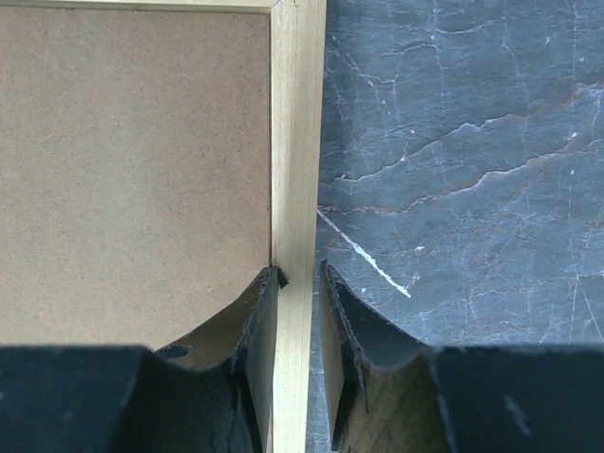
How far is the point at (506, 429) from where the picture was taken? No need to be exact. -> Approximately 3 centimetres.
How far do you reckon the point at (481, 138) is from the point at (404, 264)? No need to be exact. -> Straight line: 6 centimetres.
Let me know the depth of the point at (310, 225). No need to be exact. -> 15 centimetres or so.
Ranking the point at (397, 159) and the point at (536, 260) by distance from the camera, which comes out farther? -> The point at (536, 260), it's more distant.
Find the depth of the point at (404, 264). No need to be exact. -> It's about 17 centimetres away.
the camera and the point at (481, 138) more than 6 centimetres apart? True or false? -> True
